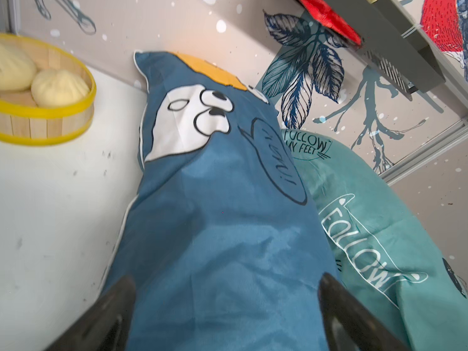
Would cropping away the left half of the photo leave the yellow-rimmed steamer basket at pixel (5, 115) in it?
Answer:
no
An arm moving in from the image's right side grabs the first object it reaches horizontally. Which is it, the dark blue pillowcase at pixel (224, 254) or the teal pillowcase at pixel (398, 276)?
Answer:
the teal pillowcase
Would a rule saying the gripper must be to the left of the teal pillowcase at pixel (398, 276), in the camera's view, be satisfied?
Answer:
yes
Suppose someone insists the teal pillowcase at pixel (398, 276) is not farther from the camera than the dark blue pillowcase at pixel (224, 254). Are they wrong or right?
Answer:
wrong
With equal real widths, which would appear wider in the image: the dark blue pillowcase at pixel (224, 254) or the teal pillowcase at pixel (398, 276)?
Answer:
the dark blue pillowcase
